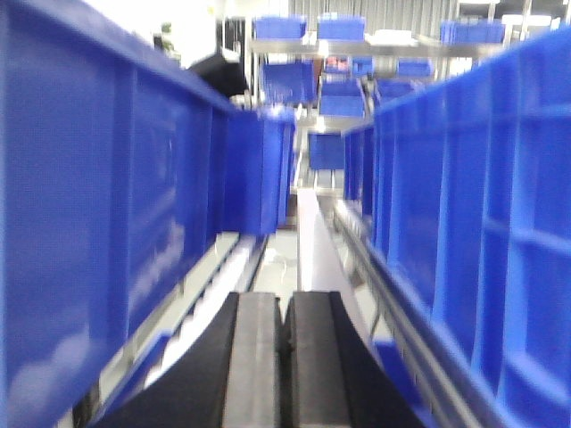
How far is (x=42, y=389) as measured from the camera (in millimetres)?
180

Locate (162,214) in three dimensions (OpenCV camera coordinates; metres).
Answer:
(-0.082, 0.015, 0.323)

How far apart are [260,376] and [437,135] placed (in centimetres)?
26.6

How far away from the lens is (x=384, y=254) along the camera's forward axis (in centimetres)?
45.5

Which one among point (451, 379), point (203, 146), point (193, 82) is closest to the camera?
point (451, 379)

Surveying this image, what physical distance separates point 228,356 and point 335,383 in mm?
21

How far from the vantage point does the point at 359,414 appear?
0.069 m

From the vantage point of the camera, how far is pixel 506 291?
206 mm

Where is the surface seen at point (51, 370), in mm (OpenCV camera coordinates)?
(-94, 74, 187)

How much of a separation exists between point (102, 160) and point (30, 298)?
0.075 meters

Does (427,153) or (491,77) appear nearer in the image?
(491,77)

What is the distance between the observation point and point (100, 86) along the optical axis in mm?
207

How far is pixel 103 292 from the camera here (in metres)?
0.234

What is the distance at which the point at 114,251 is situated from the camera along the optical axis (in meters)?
0.240

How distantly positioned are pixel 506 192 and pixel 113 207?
200mm

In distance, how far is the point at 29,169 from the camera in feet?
0.540

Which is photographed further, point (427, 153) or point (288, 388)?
point (427, 153)

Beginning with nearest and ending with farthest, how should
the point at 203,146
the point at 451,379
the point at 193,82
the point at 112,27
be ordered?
the point at 112,27, the point at 451,379, the point at 193,82, the point at 203,146

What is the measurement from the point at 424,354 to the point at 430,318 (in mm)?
25

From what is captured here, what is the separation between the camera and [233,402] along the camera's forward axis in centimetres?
7.2

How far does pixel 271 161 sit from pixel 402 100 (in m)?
0.250

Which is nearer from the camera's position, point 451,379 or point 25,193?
point 25,193

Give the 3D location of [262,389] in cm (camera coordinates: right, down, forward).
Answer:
(-0.2, 3.3, 7.5)
